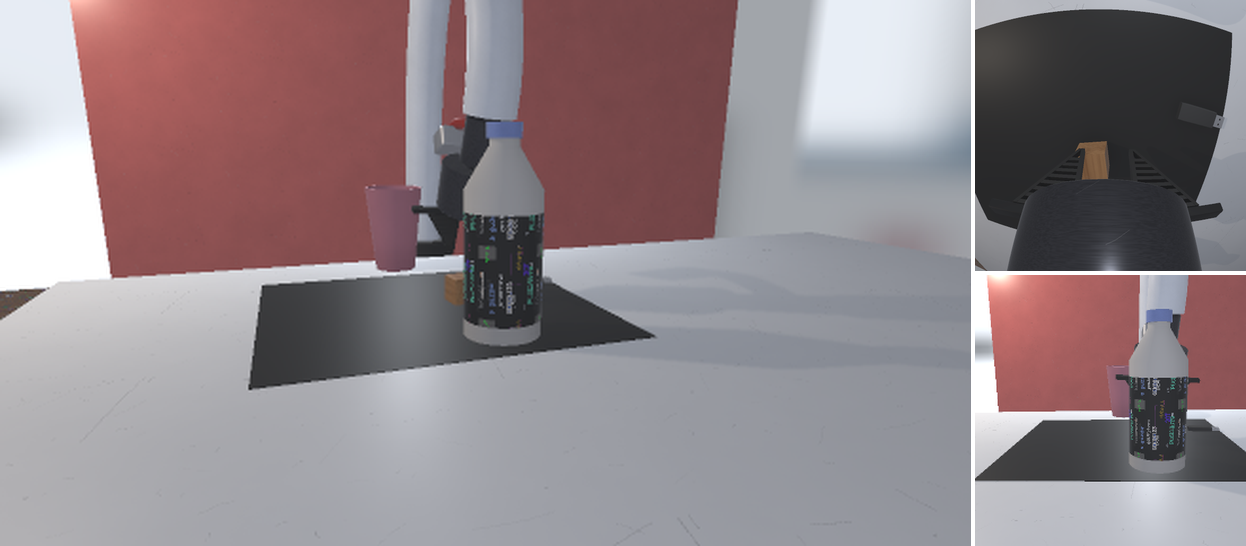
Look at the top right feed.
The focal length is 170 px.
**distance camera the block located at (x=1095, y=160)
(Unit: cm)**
It's 14.4 centimetres away.

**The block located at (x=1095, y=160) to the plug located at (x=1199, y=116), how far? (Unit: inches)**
roughly 4.1 inches

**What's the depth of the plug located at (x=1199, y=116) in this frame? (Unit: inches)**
Somewhere near 5.8 inches.

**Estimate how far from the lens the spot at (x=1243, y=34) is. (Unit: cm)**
11.8 centimetres, roughly.

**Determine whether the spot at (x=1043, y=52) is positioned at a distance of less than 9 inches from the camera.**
Yes

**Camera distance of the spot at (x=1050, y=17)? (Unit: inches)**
Maybe 4.9 inches.

